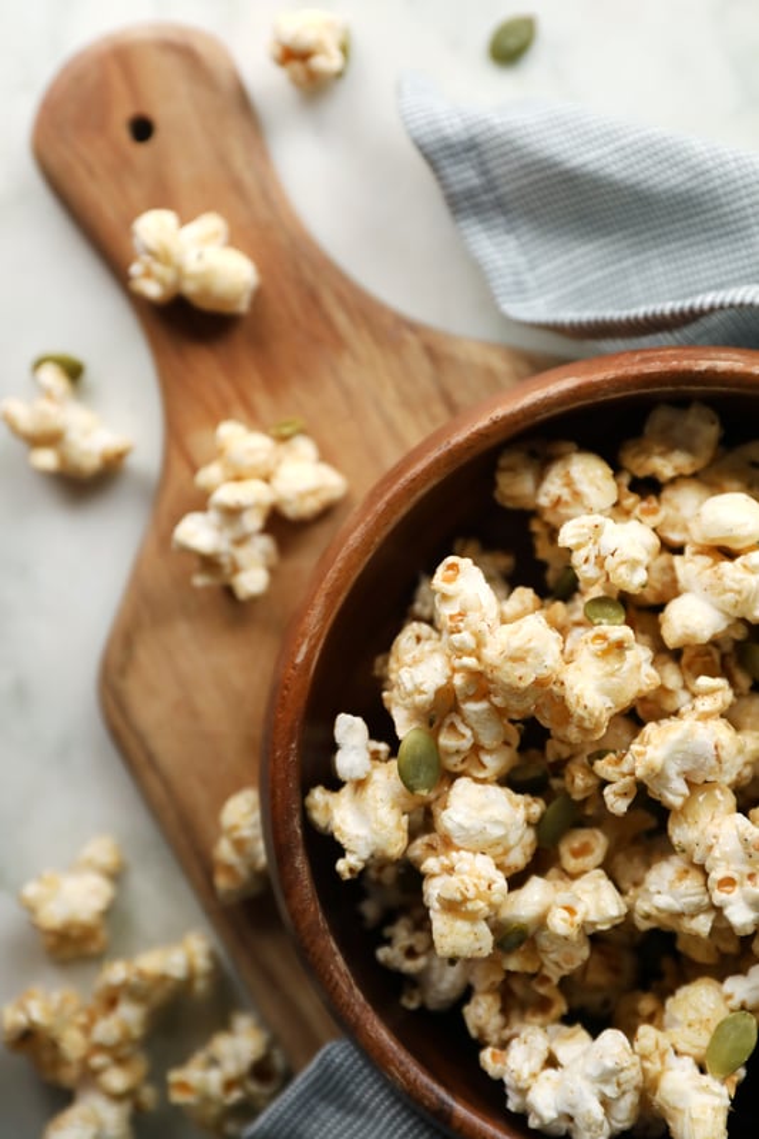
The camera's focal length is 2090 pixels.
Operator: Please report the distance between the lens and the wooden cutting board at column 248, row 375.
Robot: In this image, the depth of the wooden cutting board at column 248, row 375 is roughly 18.0 inches.
